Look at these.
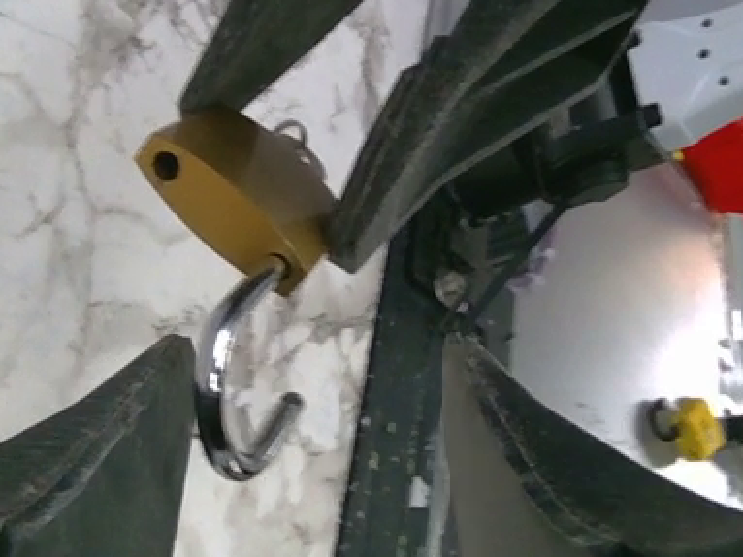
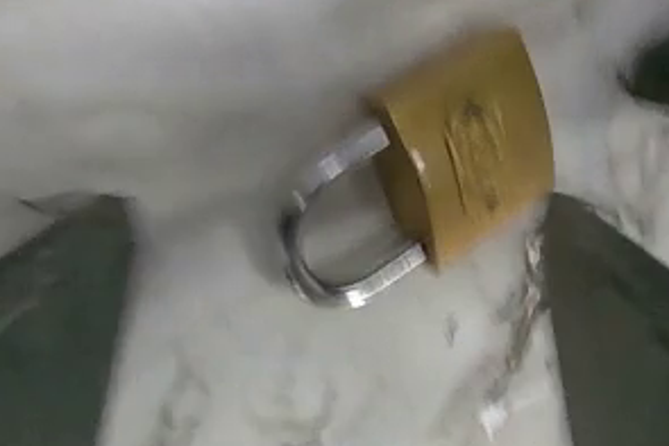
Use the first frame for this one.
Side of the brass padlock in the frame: left.
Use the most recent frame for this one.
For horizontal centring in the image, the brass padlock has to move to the left.
